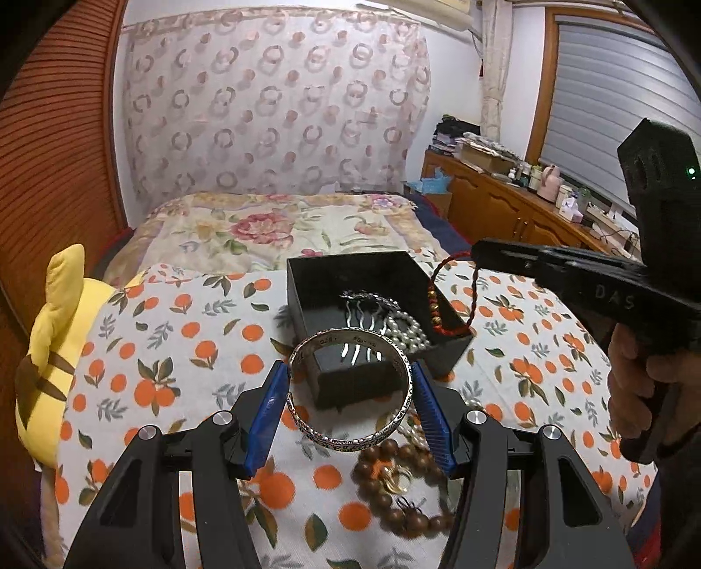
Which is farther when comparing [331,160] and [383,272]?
[331,160]

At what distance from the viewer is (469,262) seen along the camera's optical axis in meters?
0.408

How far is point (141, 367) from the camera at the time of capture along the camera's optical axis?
7.46 inches

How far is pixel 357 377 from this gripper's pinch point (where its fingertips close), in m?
0.049

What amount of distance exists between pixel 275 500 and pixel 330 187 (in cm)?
213.8

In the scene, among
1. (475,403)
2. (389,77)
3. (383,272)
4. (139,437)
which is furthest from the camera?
(389,77)

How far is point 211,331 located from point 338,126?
6.436ft

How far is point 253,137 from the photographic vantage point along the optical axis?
1.576m

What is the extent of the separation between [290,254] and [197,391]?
716 mm

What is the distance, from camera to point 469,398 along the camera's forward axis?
0.217m

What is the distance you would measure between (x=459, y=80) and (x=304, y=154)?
1503mm

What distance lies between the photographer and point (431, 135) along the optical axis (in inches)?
75.83

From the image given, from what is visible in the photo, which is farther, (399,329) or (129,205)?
(129,205)

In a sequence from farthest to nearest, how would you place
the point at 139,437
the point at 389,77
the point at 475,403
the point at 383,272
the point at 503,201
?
the point at 389,77
the point at 503,201
the point at 383,272
the point at 475,403
the point at 139,437

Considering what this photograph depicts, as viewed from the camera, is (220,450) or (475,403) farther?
(475,403)

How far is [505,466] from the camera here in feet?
0.171

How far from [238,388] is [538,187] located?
1926 mm

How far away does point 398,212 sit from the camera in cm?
127.4

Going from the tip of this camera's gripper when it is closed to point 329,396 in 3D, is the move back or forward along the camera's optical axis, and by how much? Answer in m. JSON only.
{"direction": "forward", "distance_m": 0.052}

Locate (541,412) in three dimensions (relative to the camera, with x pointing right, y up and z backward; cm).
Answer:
(19.4, -11.7, -20.5)

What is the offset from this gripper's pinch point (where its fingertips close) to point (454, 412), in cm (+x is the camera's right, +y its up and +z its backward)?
(3.5, -0.4, 5.0)

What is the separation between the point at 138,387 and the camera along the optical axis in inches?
6.87

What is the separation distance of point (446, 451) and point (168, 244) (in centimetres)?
101.1

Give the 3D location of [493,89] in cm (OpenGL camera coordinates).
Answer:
(111.7, 162.0, -139.6)

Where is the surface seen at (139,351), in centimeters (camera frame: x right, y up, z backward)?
(-20.7, -5.3, -20.2)

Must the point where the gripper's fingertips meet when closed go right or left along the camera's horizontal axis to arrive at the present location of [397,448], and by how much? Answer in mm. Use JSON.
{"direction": "right", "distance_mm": 34}

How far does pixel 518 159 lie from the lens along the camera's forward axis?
4.734 ft
